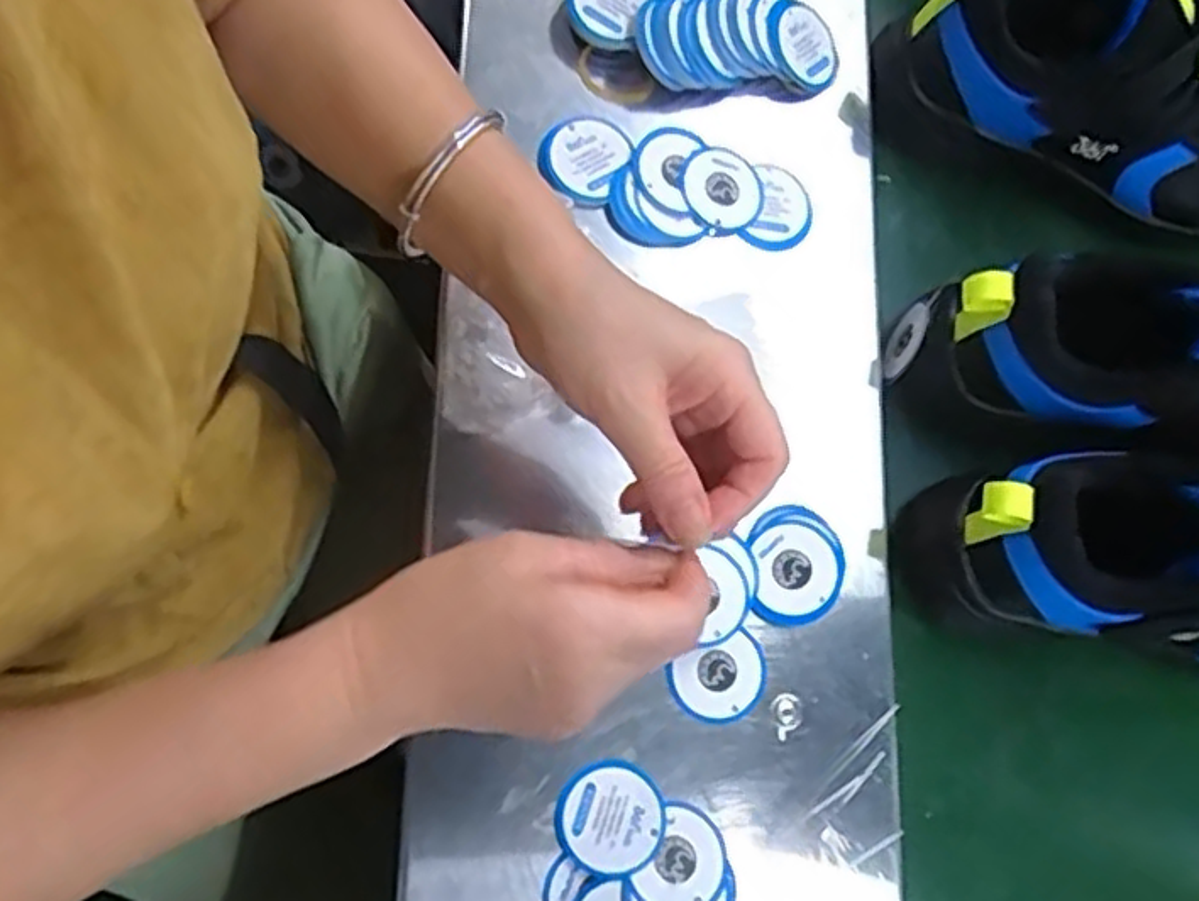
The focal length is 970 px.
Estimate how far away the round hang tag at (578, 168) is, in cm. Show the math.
Edges: (606, 120), (564, 197)
Physical size ≈ 4.7 cm
Size in pixels = √((606 - 564)² + (197 - 120)²) = 88 px
Distance from the camera = focal length · physical size / size in pixels = 970 · 4.7 / 88 = 51.8 cm
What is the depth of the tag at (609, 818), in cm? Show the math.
Edges: (609, 760), (609, 876)
Physical size ≈ 5.4 cm
Size in pixels = 876 - 760 = 116 px
Distance from the camera = focal length · physical size / size in pixels = 970 · 5.4 / 116 = 45.2 cm
